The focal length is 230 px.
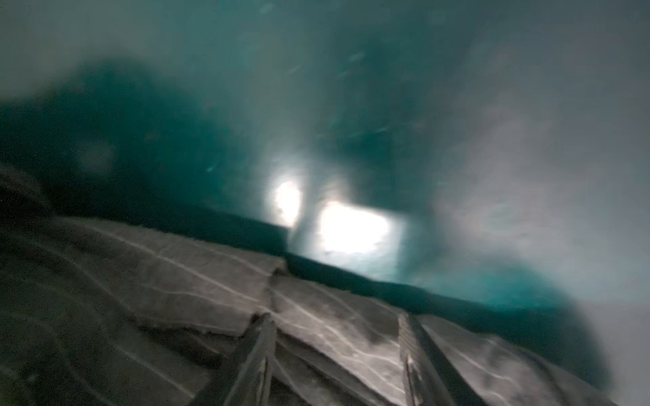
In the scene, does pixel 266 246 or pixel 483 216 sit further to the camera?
pixel 266 246

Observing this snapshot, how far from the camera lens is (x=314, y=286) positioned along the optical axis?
0.105 m

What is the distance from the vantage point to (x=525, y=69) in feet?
0.200

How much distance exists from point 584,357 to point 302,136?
0.167 metres

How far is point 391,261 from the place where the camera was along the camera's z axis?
3.86 inches

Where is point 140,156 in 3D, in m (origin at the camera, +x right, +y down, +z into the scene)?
(-0.073, -0.015, 0.089)

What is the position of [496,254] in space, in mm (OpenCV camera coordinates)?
(66, 21, 90)

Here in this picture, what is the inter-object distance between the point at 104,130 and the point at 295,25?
0.266 ft

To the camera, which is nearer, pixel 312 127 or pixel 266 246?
pixel 312 127

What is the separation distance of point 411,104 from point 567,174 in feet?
0.180

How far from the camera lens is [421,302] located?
0.353 ft

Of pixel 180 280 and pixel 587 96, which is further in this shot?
pixel 180 280

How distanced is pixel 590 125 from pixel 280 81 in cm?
9.1

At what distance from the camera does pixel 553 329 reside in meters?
0.106

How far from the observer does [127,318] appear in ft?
0.318

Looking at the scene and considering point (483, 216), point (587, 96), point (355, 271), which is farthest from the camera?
point (355, 271)

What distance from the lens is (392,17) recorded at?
0.195ft

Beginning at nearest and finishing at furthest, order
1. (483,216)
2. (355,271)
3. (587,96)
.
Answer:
(587,96) < (483,216) < (355,271)

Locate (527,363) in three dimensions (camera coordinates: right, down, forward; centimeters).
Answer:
(8.8, 6.9, 10.1)

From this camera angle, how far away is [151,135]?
0.084 m

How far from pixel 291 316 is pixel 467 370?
0.080 metres

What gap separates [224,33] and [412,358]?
4.46 inches

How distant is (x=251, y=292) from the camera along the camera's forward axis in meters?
0.097
